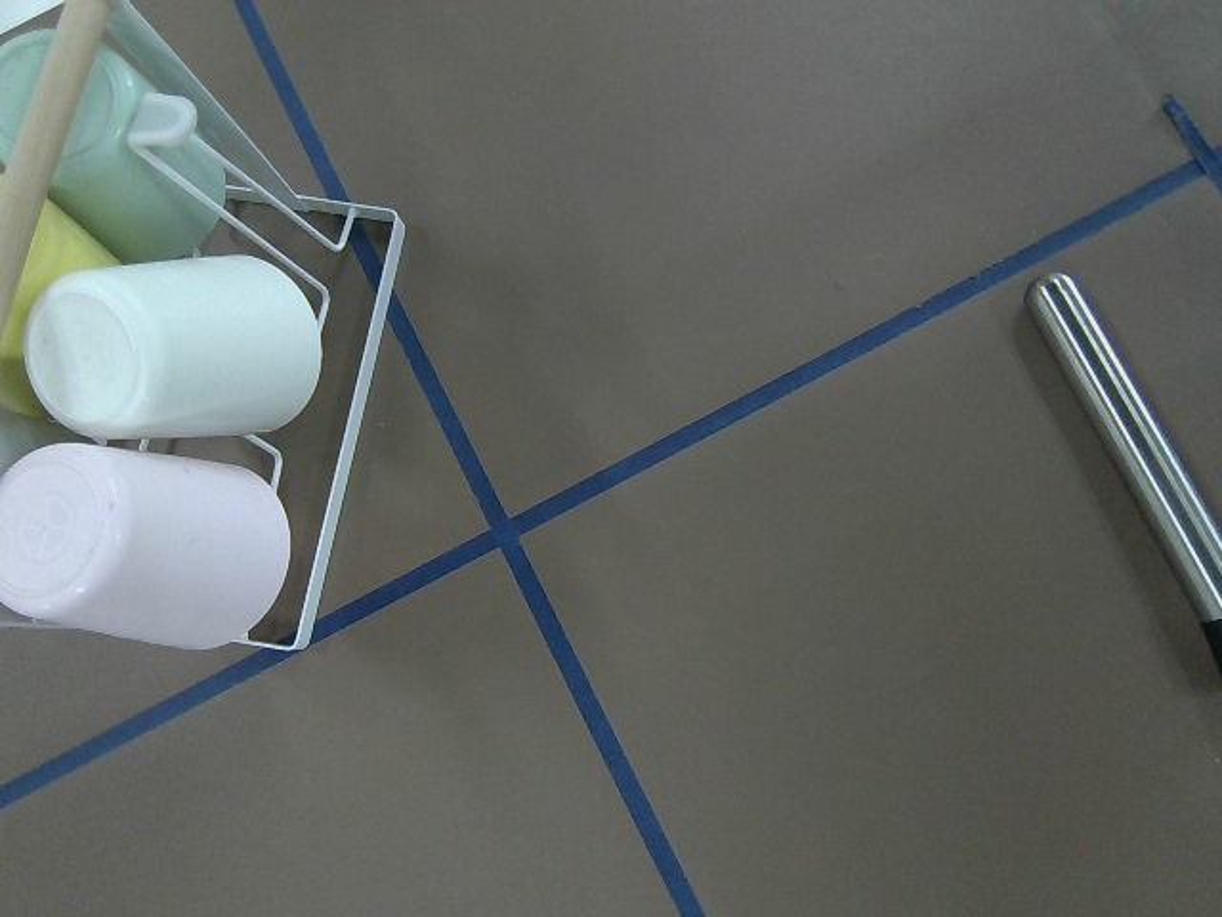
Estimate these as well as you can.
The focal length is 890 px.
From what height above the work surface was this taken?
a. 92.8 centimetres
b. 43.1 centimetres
b
